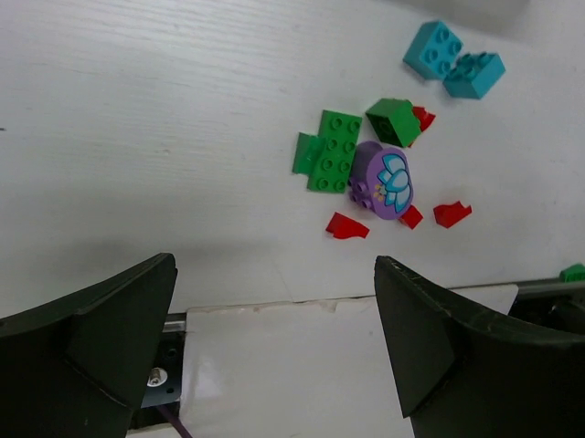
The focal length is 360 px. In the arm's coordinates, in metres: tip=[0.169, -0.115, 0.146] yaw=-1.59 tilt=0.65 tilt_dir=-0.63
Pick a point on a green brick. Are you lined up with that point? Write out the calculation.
Green brick: at (395, 123)
Where the gripper would land if it went straight down: (207, 184)
Gap right in the image ~ 0.137 m
Gap up in the image ~ 0.042 m
Image right, in the arm's axes = (cos(yaw), sin(yaw)) = (cos(-1.59), sin(-1.59)) = (-0.019, -1.000)
Image up, in the arm's axes = (-sin(yaw), cos(yaw)) = (1.000, -0.019)
Move = gap right * image right + gap up * image up = 0.137 * (-0.019, -1.000) + 0.042 * (1.000, -0.019) = (0.039, -0.138) m
New position = tip + move = (0.169, -0.115) + (0.039, -0.138) = (0.208, -0.253) m
Distance to move = sqrt(0.039**2 + (-0.138)**2) = 0.143 m
Lined up (within 0.02 m)? 0.143 >= 0.02, so no
